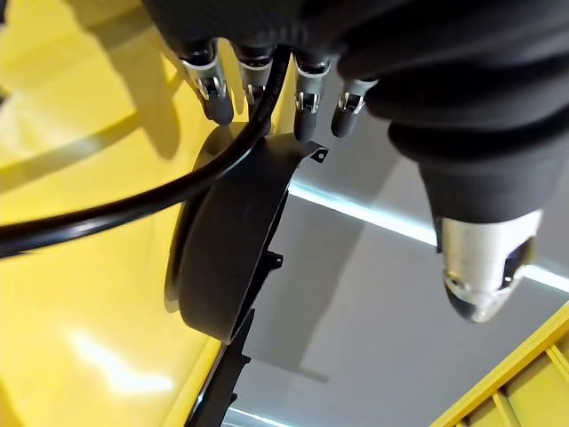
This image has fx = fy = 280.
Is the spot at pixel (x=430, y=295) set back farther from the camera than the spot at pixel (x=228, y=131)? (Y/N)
Y
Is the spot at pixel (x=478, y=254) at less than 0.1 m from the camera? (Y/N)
Y
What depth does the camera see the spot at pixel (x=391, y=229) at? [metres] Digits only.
0.768
